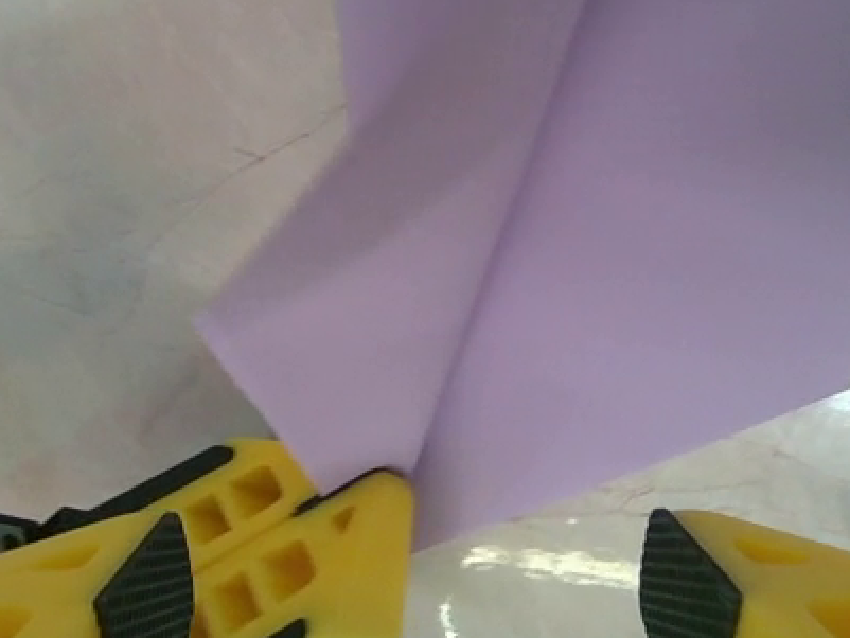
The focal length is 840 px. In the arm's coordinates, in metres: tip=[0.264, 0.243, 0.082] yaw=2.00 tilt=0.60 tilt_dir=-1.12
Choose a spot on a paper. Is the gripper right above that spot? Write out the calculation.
Paper: at (518, 306)
Going straight down, the gripper lands at: (646, 282)
Error right in the image ≈ -0.025 m
Error up in the image ≈ -0.013 m
Image right, in the arm's axes = (cos(yaw), sin(yaw)) = (cos(2.00), sin(2.00)) = (-0.416, 0.909)
Image up, in the arm's axes = (-sin(yaw), cos(yaw)) = (-0.909, -0.416)
Move = error right × image right + error up × image up = -0.025 × (-0.416, 0.909) + (-0.013) × (-0.909, -0.416) = (0.022, -0.017) m
Goal = tip + move = (0.264, 0.243) + (0.022, -0.017) = (0.286, 0.226) m
Length of the move = √(0.022² + (-0.017)²) = 0.028 m
Lined up (within 0.02 m)? 0.028 ≥ 0.02, so no
